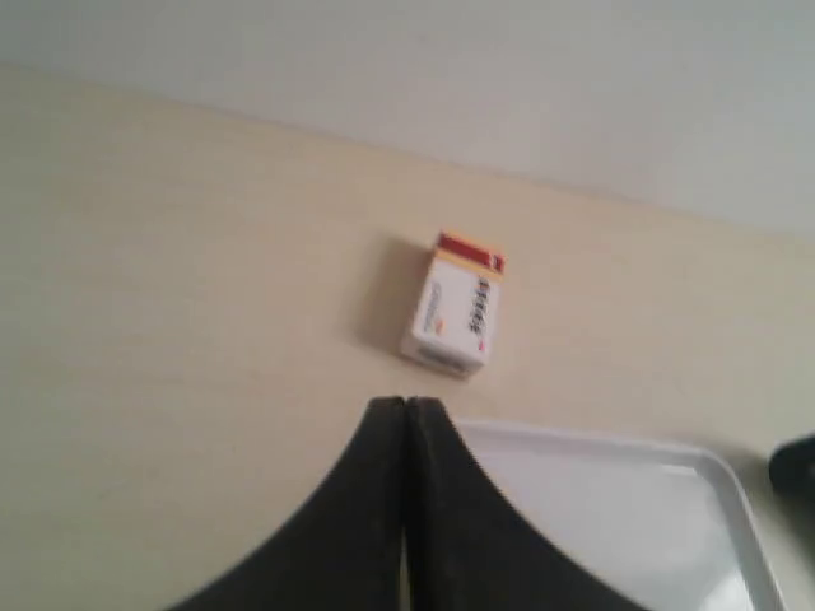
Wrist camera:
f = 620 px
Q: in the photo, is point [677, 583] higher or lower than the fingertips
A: In the photo, point [677, 583] appears lower than the fingertips.
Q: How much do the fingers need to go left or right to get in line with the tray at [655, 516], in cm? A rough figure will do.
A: Something like 17 cm right.
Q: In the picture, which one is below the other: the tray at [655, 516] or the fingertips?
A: In the picture, the tray at [655, 516] is below the fingertips.
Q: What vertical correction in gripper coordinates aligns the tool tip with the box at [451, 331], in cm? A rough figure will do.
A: Shift 13 cm down.
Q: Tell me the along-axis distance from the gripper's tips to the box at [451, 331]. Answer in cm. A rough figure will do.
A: 31 cm more.
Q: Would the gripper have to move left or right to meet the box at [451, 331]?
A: Pretty sure it's right.
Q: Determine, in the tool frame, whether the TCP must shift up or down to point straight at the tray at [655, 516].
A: Shift down.
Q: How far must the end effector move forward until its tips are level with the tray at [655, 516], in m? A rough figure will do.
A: Close to 0.26 m.
